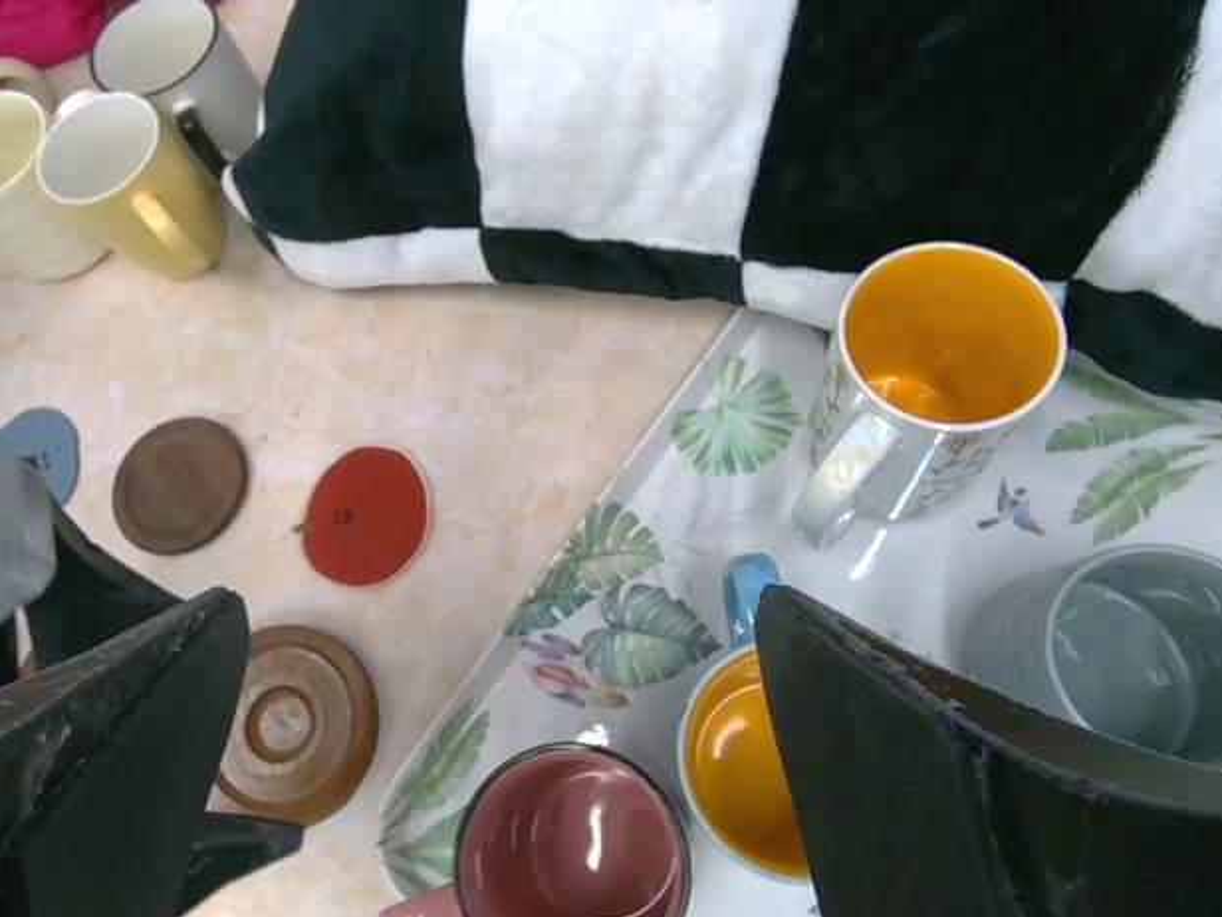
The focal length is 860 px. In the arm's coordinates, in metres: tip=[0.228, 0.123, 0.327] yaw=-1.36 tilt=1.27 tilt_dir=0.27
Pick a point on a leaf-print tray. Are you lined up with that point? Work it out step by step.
Leaf-print tray: pixel (1131, 467)
Where the gripper would land if lowered straight down: (627, 758)
Gap right in the image: about 0.262 m
Gap up in the image: about 0.135 m
Image right, in the arm's axes = (cos(yaw), sin(yaw)) = (cos(-1.36), sin(-1.36)) = (0.209, -0.978)
Image up, in the arm's axes = (-sin(yaw), cos(yaw)) = (0.978, 0.209)
Move = gap right * image right + gap up * image up = 0.262 * (0.209, -0.978) + 0.135 * (0.978, 0.209) = (0.187, -0.228) m
New position = tip + move = (0.228, 0.123) + (0.187, -0.228) = (0.415, -0.105) m
Length of the move = sqrt(0.187^2 + (-0.228)^2) = 0.295 m
Lined up (within 0.02 m)? 0.295 >= 0.02, so no
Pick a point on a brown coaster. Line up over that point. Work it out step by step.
Brown coaster: pixel (179, 485)
Where the gripper would land if lowered straight down: (627, 758)
Gap right in the image: about -0.268 m
Gap up in the image: about 0.166 m
Image right, in the arm's axes = (cos(yaw), sin(yaw)) = (cos(-1.36), sin(-1.36)) = (0.209, -0.978)
Image up, in the arm's axes = (-sin(yaw), cos(yaw)) = (0.978, 0.209)
Move = gap right * image right + gap up * image up = -0.268 * (0.209, -0.978) + 0.166 * (0.978, 0.209) = (0.106, 0.297) m
New position = tip + move = (0.228, 0.123) + (0.106, 0.297) = (0.334, 0.420) m
Length of the move = sqrt(0.106^2 + 0.297^2) = 0.315 m
Lined up already (within 0.02 m)? 0.315 >= 0.02, so no
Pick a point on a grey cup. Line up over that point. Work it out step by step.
Grey cup: pixel (1137, 640)
Where the gripper would land if lowered straight down: (627, 758)
Gap right in the image: about 0.240 m
Gap up in the image: about 0.046 m
Image right, in the arm's axes = (cos(yaw), sin(yaw)) = (cos(-1.36), sin(-1.36)) = (0.209, -0.978)
Image up, in the arm's axes = (-sin(yaw), cos(yaw)) = (0.978, 0.209)
Move = gap right * image right + gap up * image up = 0.240 * (0.209, -0.978) + 0.046 * (0.978, 0.209) = (0.095, -0.225) m
New position = tip + move = (0.228, 0.123) + (0.095, -0.225) = (0.323, -0.102) m
Length of the move = sqrt(0.095^2 + (-0.225)^2) = 0.244 m
Lined up already (within 0.02 m)? 0.244 >= 0.02, so no
